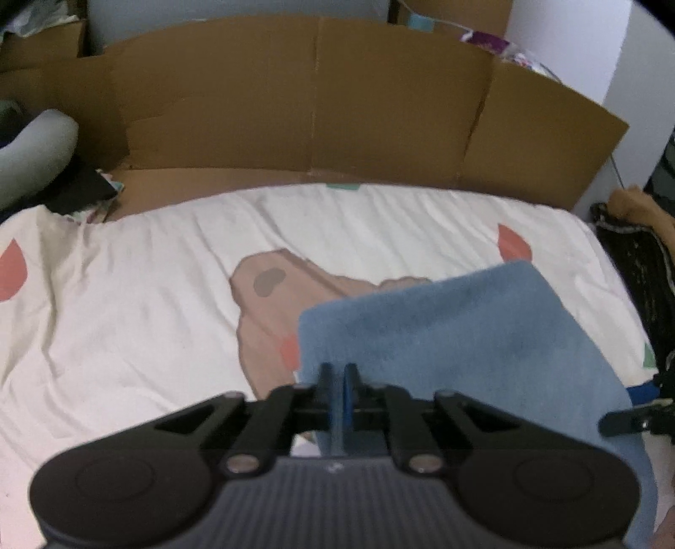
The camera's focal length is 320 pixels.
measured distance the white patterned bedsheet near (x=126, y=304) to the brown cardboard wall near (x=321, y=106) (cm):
30
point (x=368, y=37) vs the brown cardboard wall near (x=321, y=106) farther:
brown cardboard wall near (x=321, y=106)
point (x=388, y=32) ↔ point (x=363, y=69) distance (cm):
6
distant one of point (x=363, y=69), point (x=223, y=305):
point (x=363, y=69)
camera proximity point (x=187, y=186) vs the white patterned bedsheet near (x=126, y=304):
white patterned bedsheet near (x=126, y=304)
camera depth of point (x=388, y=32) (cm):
24
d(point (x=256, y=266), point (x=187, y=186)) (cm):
17
